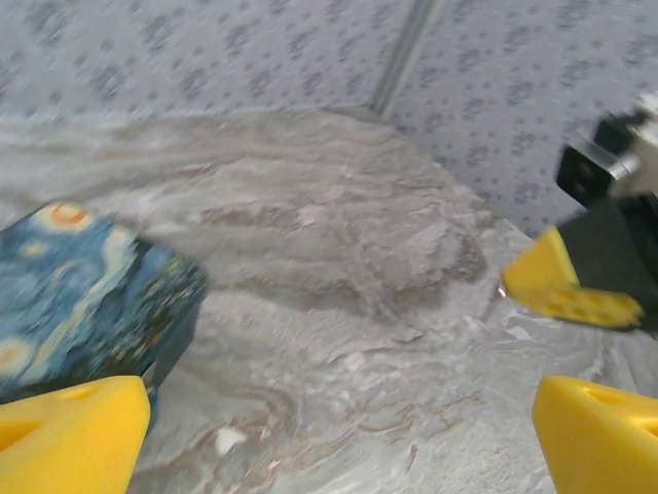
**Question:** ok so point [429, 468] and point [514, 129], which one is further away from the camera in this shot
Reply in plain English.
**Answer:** Point [514, 129] is farther.

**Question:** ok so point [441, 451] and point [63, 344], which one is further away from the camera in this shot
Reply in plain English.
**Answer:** Point [441, 451] is farther.

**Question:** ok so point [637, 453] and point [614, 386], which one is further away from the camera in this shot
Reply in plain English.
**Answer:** Point [614, 386] is farther.

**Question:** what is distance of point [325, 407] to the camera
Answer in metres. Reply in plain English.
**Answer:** Looks like 0.333 m.

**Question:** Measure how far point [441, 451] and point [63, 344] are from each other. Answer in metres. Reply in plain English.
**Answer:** Around 0.296 m.

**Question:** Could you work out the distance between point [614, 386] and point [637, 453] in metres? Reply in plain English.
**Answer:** About 0.526 m, straight-line.

